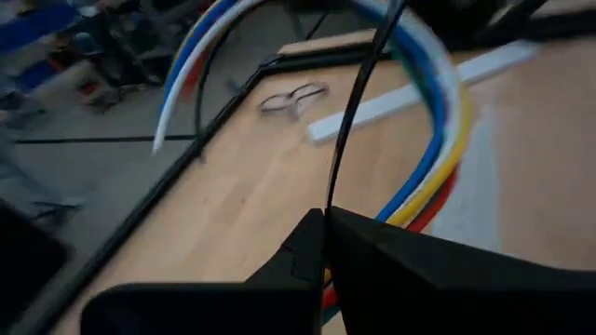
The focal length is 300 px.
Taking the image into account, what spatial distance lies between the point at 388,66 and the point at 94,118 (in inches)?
154.50

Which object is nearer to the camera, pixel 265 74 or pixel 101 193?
pixel 265 74

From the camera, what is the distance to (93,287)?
409 millimetres

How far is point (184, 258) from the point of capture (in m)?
0.398

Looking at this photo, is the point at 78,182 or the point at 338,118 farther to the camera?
the point at 78,182

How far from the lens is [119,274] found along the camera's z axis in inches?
16.25

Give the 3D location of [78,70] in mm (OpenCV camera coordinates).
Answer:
(-3225, -1458, 4345)

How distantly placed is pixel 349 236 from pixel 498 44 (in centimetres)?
62.6

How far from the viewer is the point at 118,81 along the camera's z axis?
12.130 feet

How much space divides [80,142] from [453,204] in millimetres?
3705

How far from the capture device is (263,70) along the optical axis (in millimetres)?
752

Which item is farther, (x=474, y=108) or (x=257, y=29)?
(x=257, y=29)

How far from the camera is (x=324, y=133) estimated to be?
0.495 metres

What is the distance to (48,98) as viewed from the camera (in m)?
4.185

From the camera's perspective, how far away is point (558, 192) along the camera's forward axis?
0.307 m

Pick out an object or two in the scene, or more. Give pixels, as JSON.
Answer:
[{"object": "ziptie", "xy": [358, 102]}, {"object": "cables", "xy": [438, 102]}]

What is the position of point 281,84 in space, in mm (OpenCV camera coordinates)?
(-42, -199, 696)

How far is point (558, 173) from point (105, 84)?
4.355 m
